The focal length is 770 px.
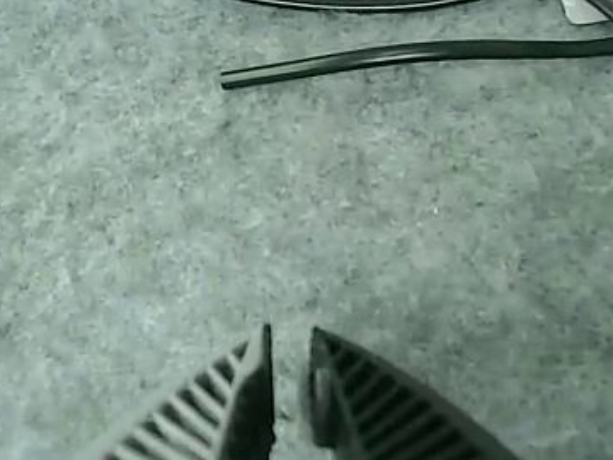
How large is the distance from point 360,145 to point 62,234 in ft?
0.290

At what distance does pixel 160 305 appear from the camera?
20.9cm

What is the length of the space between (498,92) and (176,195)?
0.096m

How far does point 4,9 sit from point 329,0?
0.367 ft

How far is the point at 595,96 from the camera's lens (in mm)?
207

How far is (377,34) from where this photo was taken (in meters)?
0.230

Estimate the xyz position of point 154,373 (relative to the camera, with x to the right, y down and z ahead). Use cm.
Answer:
(-3.9, 3.7, 20.2)

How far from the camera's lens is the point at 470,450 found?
0.090m

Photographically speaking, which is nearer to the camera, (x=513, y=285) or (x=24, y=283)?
(x=513, y=285)

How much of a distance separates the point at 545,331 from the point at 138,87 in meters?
0.141

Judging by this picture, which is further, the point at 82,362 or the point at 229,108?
the point at 229,108

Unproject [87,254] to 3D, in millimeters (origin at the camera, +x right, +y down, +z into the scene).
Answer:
(-61, 7, 220)

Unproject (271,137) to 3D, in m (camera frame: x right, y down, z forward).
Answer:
(-0.010, -0.027, 0.223)

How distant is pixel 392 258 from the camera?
200 millimetres

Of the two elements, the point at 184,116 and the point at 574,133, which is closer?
the point at 574,133

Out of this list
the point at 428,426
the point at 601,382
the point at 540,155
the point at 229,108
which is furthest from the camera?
the point at 229,108

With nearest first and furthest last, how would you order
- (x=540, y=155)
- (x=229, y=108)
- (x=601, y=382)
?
(x=601, y=382)
(x=540, y=155)
(x=229, y=108)

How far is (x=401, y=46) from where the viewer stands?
22.6 cm

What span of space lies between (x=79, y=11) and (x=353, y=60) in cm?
9.6

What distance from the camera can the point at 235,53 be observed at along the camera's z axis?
0.781 feet

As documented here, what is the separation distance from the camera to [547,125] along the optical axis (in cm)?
20.6

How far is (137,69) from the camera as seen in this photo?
0.798 feet

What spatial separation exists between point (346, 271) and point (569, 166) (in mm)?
66
